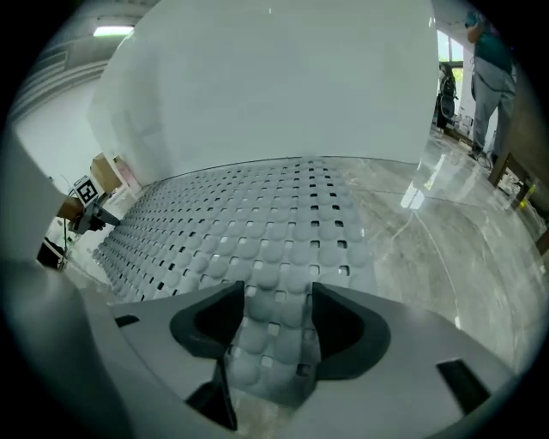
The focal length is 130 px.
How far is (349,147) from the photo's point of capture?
0.250m

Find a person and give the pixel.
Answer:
(489, 60)

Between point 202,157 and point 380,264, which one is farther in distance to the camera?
point 202,157

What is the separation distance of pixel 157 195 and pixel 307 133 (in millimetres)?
447

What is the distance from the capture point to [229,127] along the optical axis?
0.867 feet

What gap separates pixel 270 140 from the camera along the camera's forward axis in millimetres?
276

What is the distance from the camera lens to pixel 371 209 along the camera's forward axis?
149 mm

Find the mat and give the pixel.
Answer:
(258, 223)

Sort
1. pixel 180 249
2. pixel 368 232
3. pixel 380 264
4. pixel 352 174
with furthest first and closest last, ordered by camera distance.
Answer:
pixel 352 174, pixel 180 249, pixel 368 232, pixel 380 264

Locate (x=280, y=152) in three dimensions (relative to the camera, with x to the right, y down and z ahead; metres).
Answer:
(0.008, -0.164, 0.294)

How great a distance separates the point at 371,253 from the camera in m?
0.109

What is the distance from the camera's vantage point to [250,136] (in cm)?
27.7

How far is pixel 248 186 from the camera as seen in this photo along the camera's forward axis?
0.207 meters

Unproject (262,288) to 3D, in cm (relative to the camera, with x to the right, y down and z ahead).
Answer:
(-1.2, 6.1, 10.5)

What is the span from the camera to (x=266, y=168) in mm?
274

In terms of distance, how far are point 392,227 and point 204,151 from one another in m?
0.445

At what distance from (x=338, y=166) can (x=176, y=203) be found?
35.4 centimetres

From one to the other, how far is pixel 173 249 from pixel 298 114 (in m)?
0.332

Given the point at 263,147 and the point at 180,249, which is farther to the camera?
the point at 263,147
